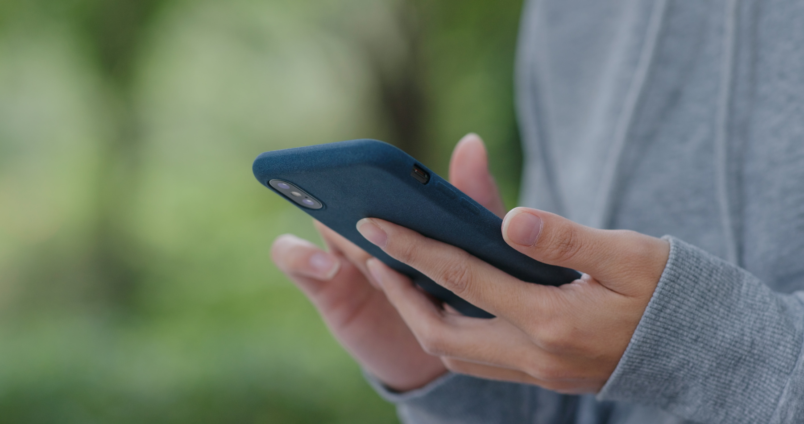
In the actual world, the dual camera module at (296,194) is how far from the spot at (571,338)?
(A) 138 mm
(B) 637 mm
(C) 64 mm
(D) 297 mm
=> A
please estimate depth for the dual camera module at (296,194)
(A) 260 mm
(B) 64 mm
(C) 129 mm
=> A
Checking: how far is the navy blue phone case at (400,204) from my camera right now?
(A) 233 mm
(B) 109 mm
=> A
